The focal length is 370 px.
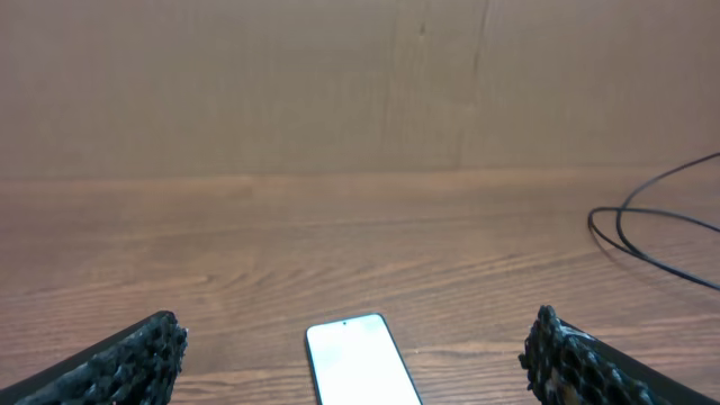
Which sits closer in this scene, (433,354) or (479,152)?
(433,354)

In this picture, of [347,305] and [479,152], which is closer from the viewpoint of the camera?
[347,305]

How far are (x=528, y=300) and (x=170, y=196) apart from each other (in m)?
0.501

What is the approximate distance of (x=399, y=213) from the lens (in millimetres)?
532

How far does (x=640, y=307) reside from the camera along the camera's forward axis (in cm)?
38.8

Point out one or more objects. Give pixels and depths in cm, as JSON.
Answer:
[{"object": "brown cardboard wall", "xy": [336, 78], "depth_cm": 56.9}]

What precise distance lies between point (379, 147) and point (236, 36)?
0.913ft

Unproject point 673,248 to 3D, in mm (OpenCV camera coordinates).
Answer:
(421, 60, 488)

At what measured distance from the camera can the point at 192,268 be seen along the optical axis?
0.407 metres

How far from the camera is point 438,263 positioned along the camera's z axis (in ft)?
1.428

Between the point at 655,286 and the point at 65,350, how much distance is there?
0.603 meters

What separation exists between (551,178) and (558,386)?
2.159 ft

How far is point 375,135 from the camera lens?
2.044 ft

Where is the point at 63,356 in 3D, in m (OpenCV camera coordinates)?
(-0.251, 0.129, 0.305)

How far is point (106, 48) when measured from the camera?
0.497 meters

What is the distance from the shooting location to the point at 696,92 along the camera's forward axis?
69.2cm

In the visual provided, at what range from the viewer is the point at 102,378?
0.068 metres

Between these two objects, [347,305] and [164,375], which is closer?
[164,375]
